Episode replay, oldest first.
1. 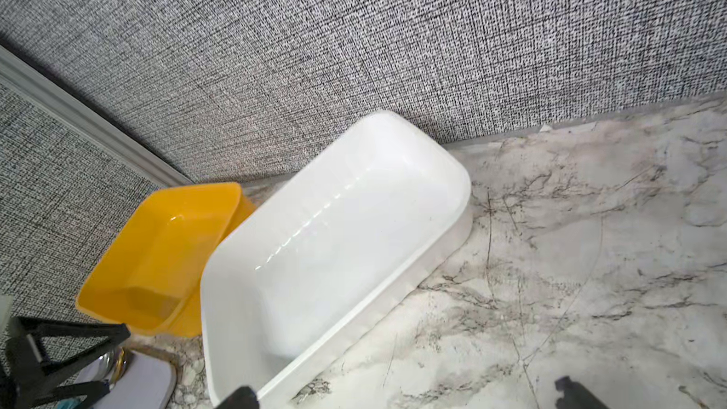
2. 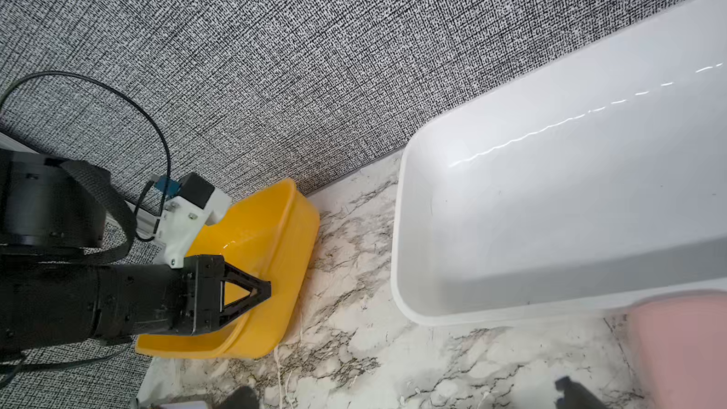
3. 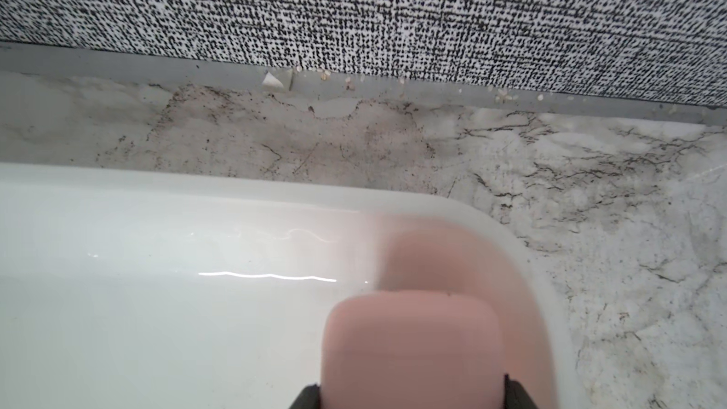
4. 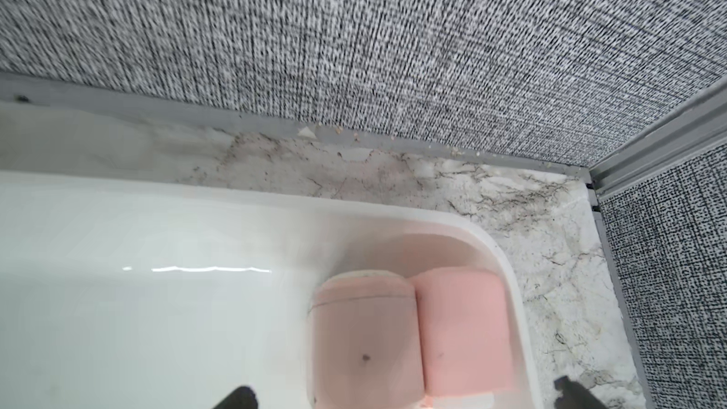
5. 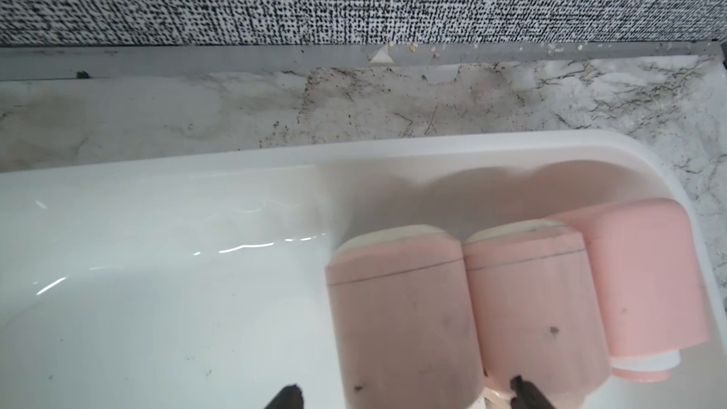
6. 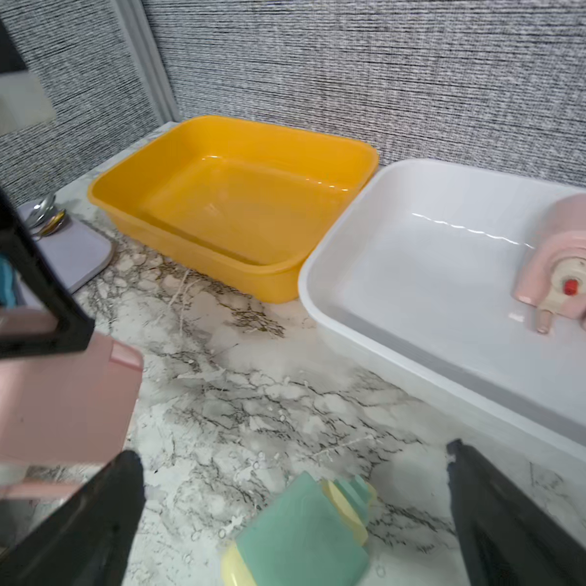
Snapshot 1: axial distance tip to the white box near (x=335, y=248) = 13.4 in.
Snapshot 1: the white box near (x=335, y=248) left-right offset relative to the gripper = Left: 4.3 in.
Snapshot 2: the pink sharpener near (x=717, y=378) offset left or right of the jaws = Right: 5.9 in.
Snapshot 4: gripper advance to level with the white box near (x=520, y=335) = 3.2 in.
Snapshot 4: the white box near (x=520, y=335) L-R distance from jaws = Right: 2.7 in.
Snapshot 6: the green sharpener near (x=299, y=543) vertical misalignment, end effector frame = Down: 3.8 in.
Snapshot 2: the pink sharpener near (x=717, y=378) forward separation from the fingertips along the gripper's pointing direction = 1.7 in.
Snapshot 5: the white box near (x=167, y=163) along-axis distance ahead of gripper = 1.8 in.
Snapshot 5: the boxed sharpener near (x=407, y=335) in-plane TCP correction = Left: 0.0 in, then up: 0.6 in.
